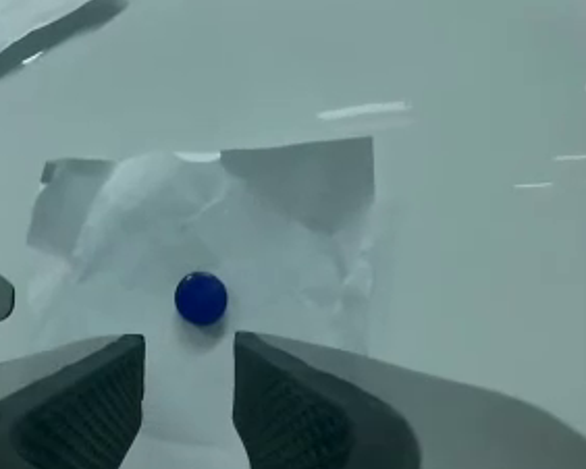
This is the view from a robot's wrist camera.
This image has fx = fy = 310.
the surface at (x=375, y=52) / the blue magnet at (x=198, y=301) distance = 19.2 cm.
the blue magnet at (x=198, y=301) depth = 17.0 cm.
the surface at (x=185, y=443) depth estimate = 17.1 cm.
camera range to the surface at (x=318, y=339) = 18.1 cm.
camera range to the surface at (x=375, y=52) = 19.2 cm.
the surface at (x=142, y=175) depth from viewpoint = 17.5 cm.
